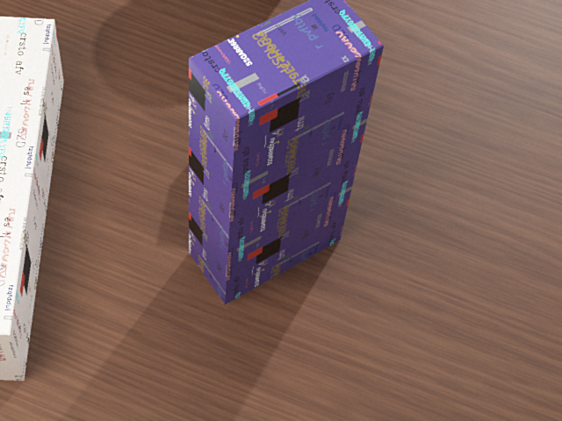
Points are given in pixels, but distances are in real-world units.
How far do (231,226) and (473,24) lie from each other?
0.954 feet

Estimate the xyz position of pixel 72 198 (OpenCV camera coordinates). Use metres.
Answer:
(-0.129, -0.007, 0.754)

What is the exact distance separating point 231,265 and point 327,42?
0.159 m

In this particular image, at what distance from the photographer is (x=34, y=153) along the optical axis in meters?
0.693

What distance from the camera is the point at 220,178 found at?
61.6 cm

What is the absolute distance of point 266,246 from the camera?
2.270 feet

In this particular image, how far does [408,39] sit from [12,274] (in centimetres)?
33.0

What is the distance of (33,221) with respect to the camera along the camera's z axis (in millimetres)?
699

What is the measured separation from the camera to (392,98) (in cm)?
80.8

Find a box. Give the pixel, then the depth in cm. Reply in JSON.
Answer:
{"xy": [277, 141], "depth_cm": 59.6}

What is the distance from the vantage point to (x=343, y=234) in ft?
2.474

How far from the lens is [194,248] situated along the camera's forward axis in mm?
724

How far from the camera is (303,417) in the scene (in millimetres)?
693

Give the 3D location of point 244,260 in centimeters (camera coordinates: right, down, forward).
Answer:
(-2.1, 2.9, 68.9)

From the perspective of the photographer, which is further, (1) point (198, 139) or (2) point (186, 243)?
(2) point (186, 243)

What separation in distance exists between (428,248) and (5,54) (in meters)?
0.281

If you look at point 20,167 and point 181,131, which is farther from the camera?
point 181,131

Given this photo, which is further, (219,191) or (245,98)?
(219,191)
